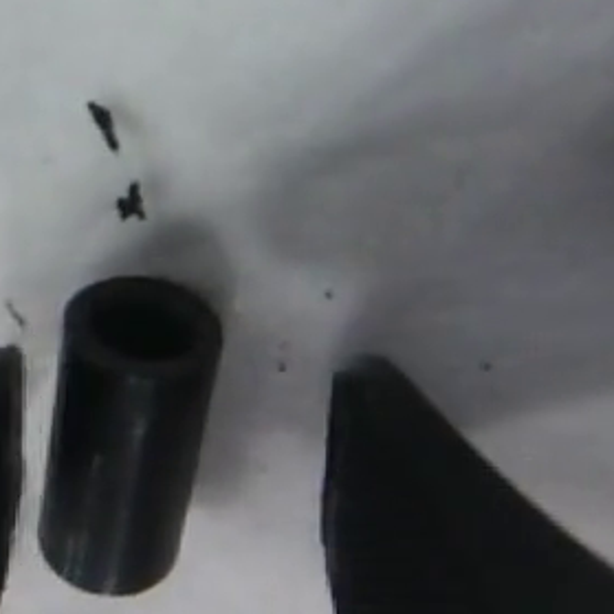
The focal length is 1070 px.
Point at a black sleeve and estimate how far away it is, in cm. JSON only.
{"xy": [128, 436], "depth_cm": 11.6}
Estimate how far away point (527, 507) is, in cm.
8.8
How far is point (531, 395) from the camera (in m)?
0.114
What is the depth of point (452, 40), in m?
0.102
